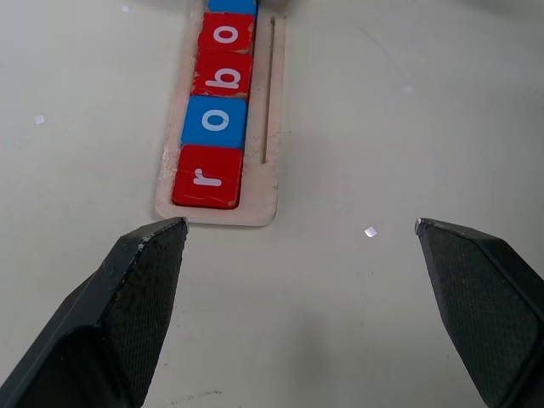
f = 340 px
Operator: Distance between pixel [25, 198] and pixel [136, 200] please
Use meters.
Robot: 0.057 m.
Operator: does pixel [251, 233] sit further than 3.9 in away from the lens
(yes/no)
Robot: Yes.
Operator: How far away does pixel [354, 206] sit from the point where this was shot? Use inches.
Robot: 6.8 in.
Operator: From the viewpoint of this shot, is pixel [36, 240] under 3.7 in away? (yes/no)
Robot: No.
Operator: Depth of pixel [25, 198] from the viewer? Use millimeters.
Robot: 169 mm.
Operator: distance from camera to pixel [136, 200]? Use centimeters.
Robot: 17.1 cm.
